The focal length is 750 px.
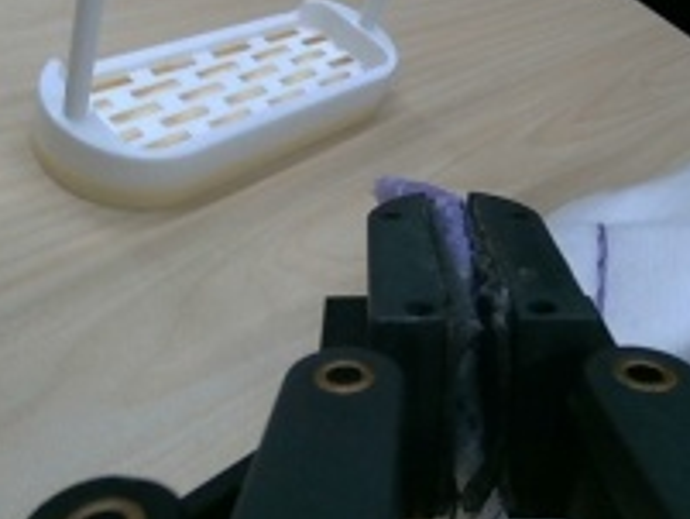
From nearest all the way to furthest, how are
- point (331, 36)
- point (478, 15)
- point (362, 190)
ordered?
point (362, 190) → point (331, 36) → point (478, 15)

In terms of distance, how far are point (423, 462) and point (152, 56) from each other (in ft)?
0.838

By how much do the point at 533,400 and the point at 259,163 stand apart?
22.6 centimetres

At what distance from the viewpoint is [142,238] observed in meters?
0.256

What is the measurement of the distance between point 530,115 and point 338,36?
115mm

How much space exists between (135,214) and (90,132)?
0.106 feet

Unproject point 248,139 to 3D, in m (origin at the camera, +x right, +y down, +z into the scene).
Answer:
(-0.035, -0.045, 0.276)

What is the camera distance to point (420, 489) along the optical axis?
0.264 ft

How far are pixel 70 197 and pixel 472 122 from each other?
0.200 meters

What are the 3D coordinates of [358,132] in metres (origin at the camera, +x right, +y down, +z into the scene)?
(0.007, -0.058, 0.334)

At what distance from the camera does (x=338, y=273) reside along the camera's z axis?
0.273 m

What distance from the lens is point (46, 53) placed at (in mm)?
302

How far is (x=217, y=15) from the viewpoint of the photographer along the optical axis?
361 millimetres

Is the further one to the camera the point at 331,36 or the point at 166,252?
the point at 331,36

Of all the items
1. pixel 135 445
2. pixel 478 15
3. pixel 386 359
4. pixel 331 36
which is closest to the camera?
pixel 386 359

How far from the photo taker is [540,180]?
0.354 m

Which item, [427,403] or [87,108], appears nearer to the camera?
[427,403]

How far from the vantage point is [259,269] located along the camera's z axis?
26.3 cm

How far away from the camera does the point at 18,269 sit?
233 millimetres

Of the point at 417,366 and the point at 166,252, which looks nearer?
the point at 417,366

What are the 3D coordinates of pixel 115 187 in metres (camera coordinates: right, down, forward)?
(-0.077, -0.025, 0.254)

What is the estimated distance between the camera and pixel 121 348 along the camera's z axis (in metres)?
0.226

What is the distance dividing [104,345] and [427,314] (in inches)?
6.45
